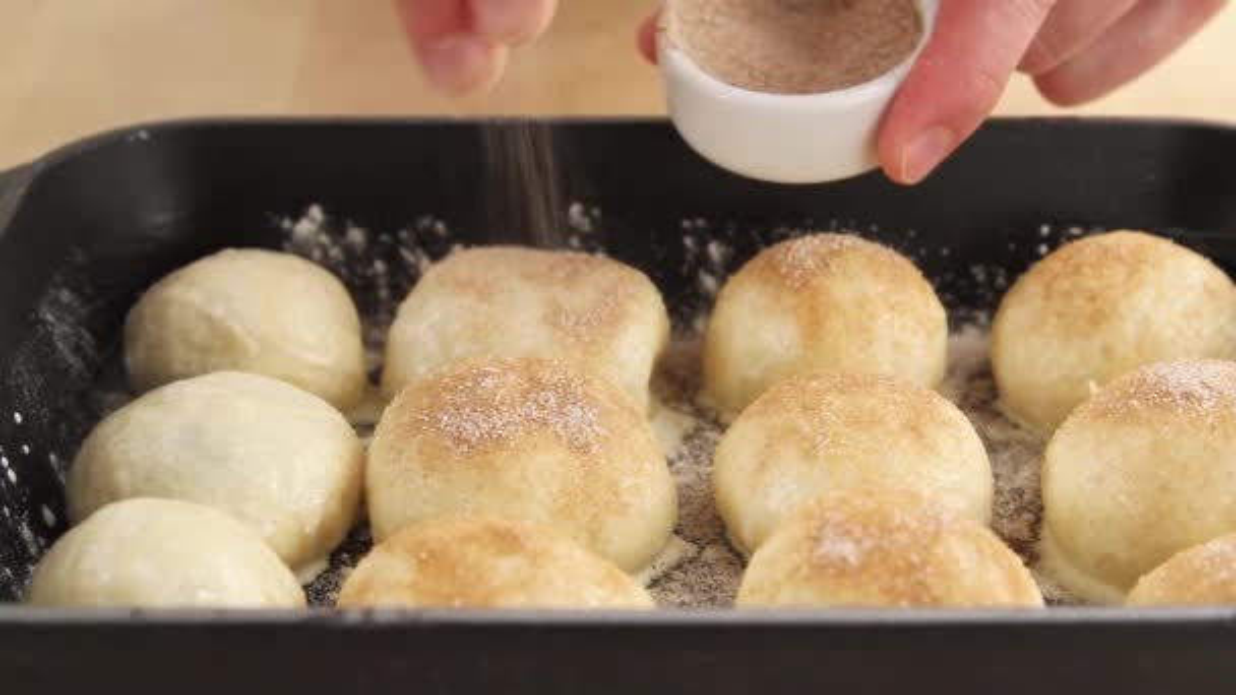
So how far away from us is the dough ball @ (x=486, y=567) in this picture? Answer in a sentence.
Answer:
It's about 48.1 cm away.
